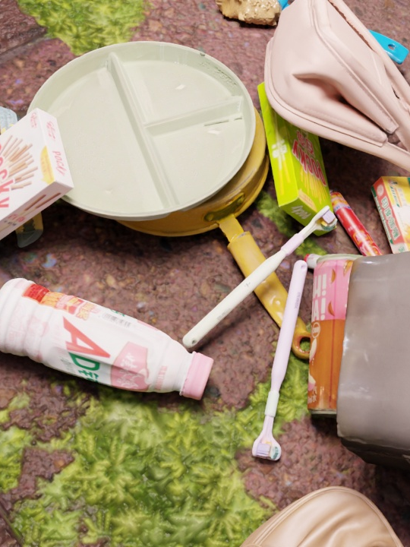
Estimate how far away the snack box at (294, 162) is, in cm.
73.8
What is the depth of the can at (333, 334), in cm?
64.9
